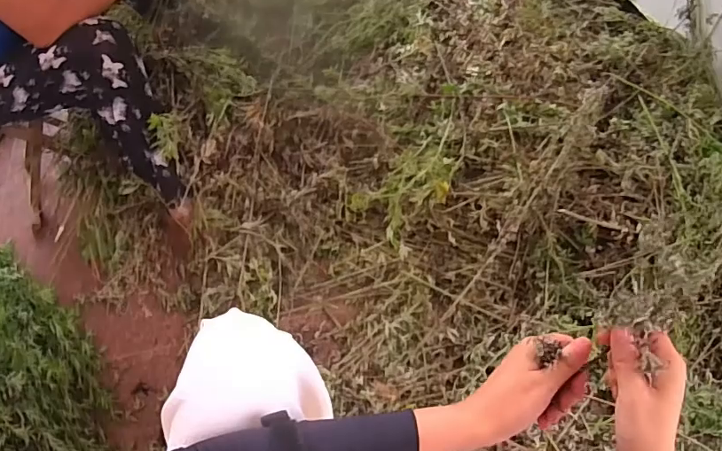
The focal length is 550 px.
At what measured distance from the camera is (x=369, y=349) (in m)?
0.92

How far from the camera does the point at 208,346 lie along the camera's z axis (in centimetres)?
43.9

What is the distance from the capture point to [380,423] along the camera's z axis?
1.183ft

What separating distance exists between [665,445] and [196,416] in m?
0.34

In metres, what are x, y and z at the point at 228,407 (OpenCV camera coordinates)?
(-0.100, 0.137, 0.389)

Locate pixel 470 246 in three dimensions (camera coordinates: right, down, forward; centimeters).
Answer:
(19.7, 3.4, 96.4)

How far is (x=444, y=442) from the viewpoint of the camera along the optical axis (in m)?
0.36

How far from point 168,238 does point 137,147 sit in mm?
252

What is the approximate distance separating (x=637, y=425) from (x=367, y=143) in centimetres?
90.1

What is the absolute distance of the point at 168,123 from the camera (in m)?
0.91

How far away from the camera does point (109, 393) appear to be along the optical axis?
2.998 feet

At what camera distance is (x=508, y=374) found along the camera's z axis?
38.1 centimetres

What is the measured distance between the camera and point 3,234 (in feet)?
3.91

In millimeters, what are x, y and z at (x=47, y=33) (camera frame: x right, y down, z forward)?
(-522, -352, 786)

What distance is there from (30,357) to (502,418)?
2.944 ft

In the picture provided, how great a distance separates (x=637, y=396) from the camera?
319mm
